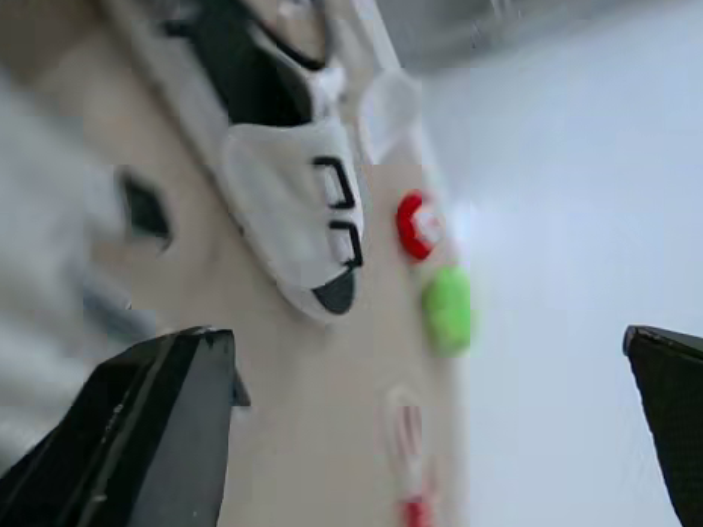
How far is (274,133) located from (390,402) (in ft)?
0.902

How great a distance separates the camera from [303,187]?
0.294m

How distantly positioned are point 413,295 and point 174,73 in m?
0.428

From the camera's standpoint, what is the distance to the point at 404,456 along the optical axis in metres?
0.470

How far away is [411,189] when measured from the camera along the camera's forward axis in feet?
2.548

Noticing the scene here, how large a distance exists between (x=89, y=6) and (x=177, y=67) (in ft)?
0.145

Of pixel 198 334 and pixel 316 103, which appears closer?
pixel 198 334

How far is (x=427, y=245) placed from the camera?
0.627 m

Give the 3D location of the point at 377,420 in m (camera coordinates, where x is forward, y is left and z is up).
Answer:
(0.443, -0.019, -0.120)

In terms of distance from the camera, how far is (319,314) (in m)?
0.359

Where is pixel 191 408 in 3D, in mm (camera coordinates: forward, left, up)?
(75, 20, -18)

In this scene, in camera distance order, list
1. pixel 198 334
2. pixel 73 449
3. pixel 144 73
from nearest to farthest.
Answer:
pixel 73 449 → pixel 198 334 → pixel 144 73

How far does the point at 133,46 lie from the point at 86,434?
0.244 metres

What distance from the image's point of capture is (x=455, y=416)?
26.13 inches

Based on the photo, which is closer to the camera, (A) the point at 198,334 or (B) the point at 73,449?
(B) the point at 73,449

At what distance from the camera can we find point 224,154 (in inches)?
11.10

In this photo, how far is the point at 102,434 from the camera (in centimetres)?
6.3

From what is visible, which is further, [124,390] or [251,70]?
[251,70]

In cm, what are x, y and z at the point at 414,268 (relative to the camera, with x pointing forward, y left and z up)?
(67.9, -7.2, -0.6)

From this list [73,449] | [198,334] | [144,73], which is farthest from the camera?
[144,73]

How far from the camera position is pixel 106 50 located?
26.4cm

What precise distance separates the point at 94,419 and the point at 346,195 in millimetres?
239

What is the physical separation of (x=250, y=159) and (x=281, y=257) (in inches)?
2.42
